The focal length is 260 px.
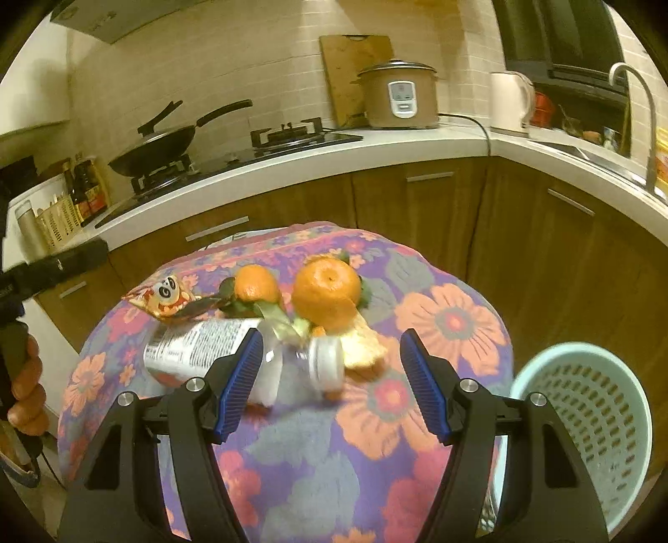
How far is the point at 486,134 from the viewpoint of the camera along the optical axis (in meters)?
0.524

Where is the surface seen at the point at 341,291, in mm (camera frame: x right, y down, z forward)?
(7, 16, 216)

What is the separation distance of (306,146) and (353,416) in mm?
532

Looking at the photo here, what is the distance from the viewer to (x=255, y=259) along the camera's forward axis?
0.382m

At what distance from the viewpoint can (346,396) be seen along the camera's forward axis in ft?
0.611

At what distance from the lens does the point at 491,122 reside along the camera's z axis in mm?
683

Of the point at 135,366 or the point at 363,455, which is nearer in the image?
the point at 363,455

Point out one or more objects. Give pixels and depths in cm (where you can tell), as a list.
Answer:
- sink tap [652,132]
- bottle [217,347]: 16.8 cm
- wrapper [167,299]: 17.8 cm
- white kitchen counter [376,155]: 49.3 cm
- orange peel [328,295]: 21.4 cm
- rice cooker [399,94]: 62.4 cm

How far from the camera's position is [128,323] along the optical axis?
306 millimetres

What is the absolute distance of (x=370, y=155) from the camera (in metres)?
0.489

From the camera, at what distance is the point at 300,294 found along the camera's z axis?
225mm

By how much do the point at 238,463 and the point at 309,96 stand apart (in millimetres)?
1109

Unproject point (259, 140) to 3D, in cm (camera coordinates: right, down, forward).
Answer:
(-22.4, -39.5, 68.4)

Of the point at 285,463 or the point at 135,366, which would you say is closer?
the point at 285,463

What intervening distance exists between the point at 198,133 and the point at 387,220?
806 mm

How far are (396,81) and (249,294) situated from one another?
2.458 feet

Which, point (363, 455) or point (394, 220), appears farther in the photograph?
point (394, 220)

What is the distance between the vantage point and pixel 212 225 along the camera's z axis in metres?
0.477
